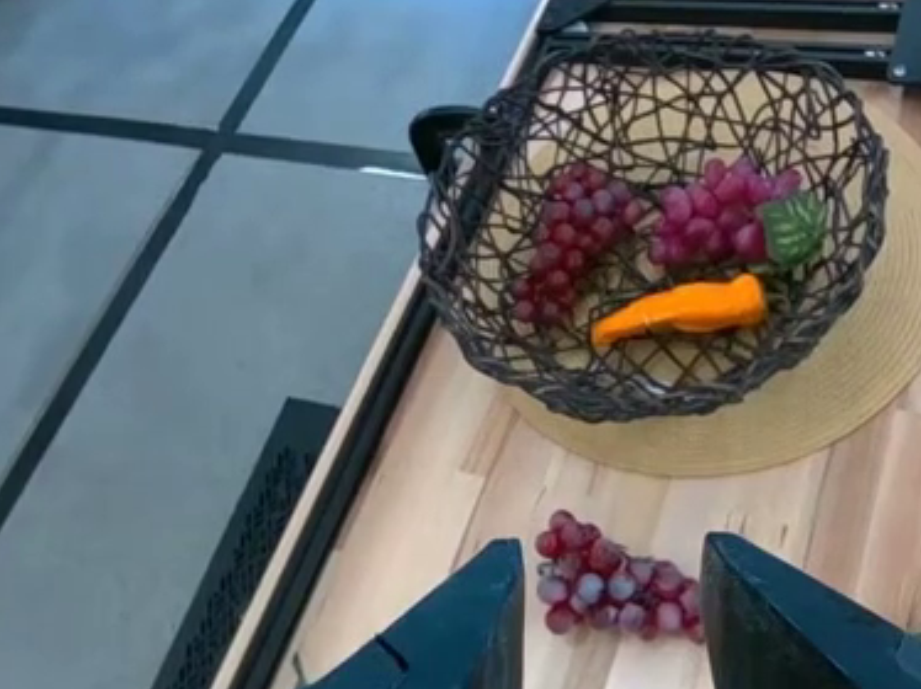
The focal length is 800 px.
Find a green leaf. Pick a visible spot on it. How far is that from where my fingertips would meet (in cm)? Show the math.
Where the fingertips would meet: at (608, 572), depth ≈ 11.0 cm
Green leaf: at (791, 217), depth ≈ 54.5 cm
Forward = object depth − fingertip depth = 54.5 − 11.0 = 43.5 cm
Right of the fingertips ≈ 16.6 cm
Down from the fingertips ≈ -16.7 cm
Straight-line distance = √(forward² + right² + down²) = √(43.5² + 16.6² + (-16.7)²) = 49.5 cm
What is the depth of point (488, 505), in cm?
57.9
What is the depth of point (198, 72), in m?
2.31
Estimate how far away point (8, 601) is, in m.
1.68
